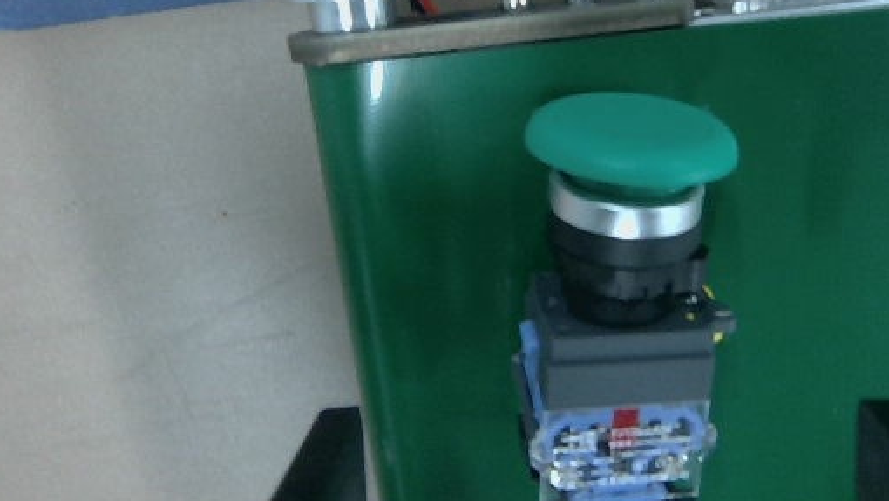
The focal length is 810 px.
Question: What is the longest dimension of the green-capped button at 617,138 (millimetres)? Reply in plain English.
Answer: Physically, the green-capped button at 617,138 is about 43 millimetres in length.

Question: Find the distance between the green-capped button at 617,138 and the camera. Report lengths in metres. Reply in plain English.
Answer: Looking through the camera, the green-capped button at 617,138 is about 0.162 metres away.

